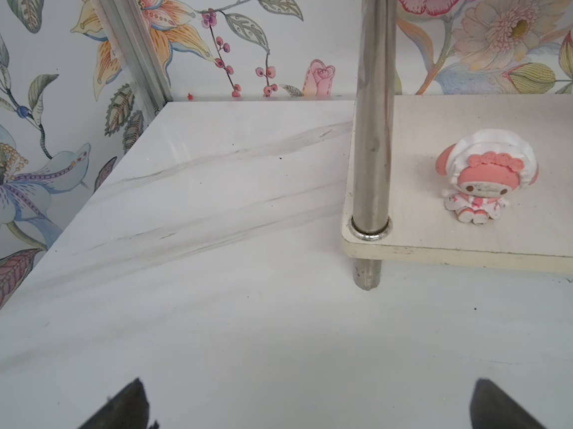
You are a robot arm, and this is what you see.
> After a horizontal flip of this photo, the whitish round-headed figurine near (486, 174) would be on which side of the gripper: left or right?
left
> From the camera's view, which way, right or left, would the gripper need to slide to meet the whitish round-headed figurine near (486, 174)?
right
